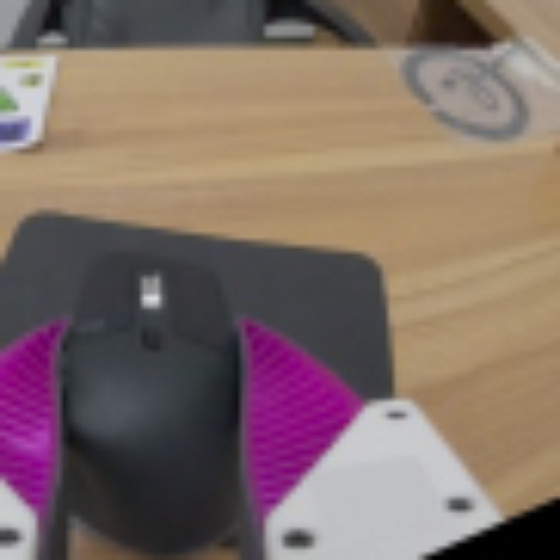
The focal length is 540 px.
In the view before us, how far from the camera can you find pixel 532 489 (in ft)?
1.01

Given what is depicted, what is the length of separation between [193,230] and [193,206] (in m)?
0.02

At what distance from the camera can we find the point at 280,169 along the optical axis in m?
0.43

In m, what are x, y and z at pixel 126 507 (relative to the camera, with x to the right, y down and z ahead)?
(-0.035, 0.061, 0.127)

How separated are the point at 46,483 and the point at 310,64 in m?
0.52

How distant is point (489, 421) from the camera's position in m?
0.33

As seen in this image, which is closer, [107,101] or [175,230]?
[175,230]

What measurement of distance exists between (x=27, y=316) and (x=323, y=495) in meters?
0.26

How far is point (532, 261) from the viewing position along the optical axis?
1.400 feet

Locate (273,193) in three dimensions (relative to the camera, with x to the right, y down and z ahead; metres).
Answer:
(-0.004, -0.066, 0.412)

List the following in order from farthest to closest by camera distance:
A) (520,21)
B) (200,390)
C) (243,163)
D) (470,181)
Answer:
(520,21), (470,181), (243,163), (200,390)

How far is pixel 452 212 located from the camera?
441 mm

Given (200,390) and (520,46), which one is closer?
(200,390)

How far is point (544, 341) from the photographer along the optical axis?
1.245 feet

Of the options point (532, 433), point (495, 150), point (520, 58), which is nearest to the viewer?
point (532, 433)

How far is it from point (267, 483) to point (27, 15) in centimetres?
86.1

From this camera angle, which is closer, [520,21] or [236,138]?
[236,138]

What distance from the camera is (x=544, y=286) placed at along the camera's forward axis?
41.3 cm

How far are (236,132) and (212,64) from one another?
0.351ft

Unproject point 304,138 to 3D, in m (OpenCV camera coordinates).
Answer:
(0.023, -0.121, 0.457)

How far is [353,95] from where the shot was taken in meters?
0.51

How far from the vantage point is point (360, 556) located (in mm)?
75

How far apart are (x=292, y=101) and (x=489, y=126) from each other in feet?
0.72
